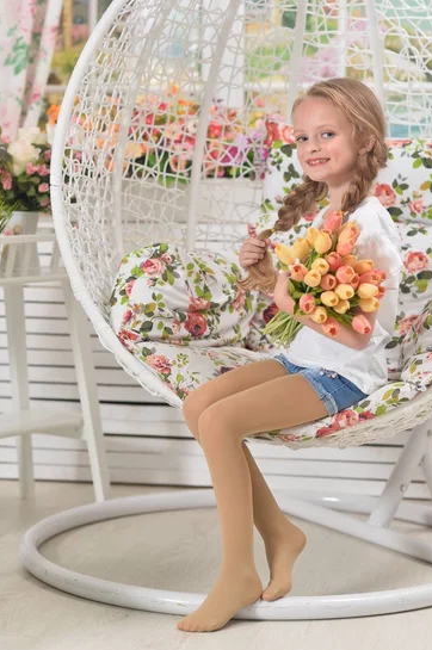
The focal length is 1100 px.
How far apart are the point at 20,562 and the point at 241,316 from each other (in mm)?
695

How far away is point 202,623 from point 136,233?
116 centimetres

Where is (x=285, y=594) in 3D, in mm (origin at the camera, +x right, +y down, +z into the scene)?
(125, 482, 1977)

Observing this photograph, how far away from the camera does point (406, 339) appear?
231 cm

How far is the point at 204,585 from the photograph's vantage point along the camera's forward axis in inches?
84.1

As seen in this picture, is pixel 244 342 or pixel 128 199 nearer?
pixel 244 342

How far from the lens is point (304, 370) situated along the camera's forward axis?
202 centimetres

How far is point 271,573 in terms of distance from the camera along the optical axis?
6.56 ft

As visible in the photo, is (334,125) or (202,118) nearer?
(334,125)

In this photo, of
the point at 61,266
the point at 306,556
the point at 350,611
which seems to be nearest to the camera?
the point at 350,611

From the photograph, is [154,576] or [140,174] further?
[140,174]

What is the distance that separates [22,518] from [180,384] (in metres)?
0.77

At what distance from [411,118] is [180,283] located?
0.97 m

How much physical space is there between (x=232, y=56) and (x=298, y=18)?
49 centimetres

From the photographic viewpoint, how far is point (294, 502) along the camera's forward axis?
2590 mm

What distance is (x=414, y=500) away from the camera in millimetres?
2881

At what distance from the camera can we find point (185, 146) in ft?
9.44

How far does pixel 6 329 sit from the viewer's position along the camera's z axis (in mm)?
2883

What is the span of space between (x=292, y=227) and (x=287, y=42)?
77 centimetres

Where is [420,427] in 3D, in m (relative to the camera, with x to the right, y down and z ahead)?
(0.44, 0.22, 2.35)

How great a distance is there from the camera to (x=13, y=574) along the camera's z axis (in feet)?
7.15

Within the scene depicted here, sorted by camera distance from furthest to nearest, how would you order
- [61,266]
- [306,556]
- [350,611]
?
[61,266], [306,556], [350,611]

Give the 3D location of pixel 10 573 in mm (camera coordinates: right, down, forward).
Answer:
(-407, 491, 2188)
